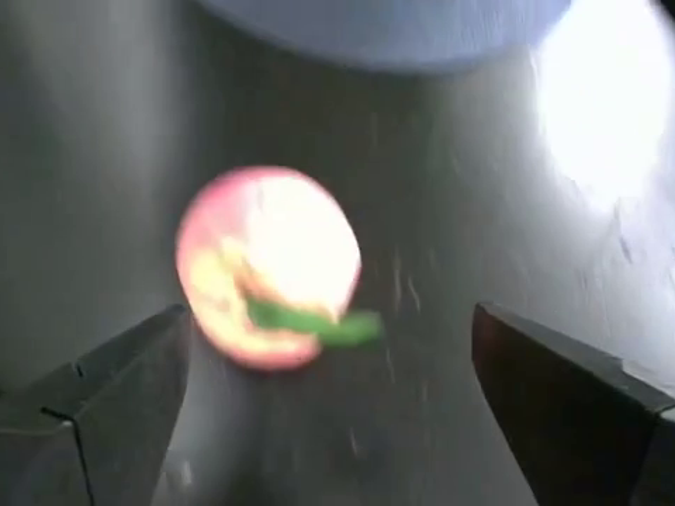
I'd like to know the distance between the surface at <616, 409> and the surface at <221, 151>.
About 22.5 cm
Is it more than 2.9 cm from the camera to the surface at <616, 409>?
Yes
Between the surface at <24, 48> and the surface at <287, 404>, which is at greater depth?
The surface at <24, 48>
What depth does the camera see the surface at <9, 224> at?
About 21.3 cm
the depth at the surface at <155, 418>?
About 8.1 cm
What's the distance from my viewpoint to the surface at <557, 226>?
About 26.5 cm
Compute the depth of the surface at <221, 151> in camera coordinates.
About 25.1 cm
